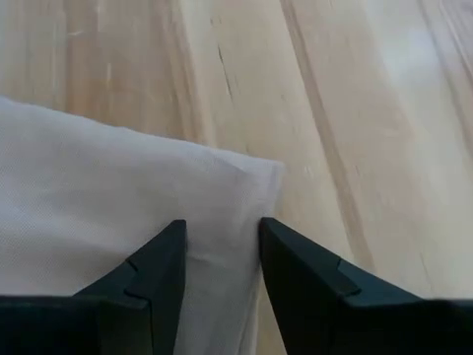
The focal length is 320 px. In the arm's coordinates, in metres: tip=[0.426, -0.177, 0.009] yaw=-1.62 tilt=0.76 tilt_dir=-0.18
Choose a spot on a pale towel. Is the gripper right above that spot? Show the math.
Pale towel: pixel (26, 198)
Going straight down, the gripper lands at: (223, 239)
Offset right in the image ≈ -0.071 m
Offset up in the image ≈ 0.014 m
Image right, in the arm's axes = (cos(yaw), sin(yaw)) = (cos(-1.62), sin(-1.62)) = (-0.049, -0.999)
Image up, in the arm's axes = (-sin(yaw), cos(yaw)) = (0.999, -0.049)
Move = offset right · image right + offset up · image up = -0.071 · (-0.049, -0.999) + 0.014 · (0.999, -0.049) = (0.017, 0.070) m
New position = tip + move = (0.426, -0.177) + (0.017, 0.070) = (0.443, -0.107) m
Distance to move = √(0.017² + 0.070²) = 0.072 m
Lined up (within 0.02 m)? 0.072 ≥ 0.02, so no
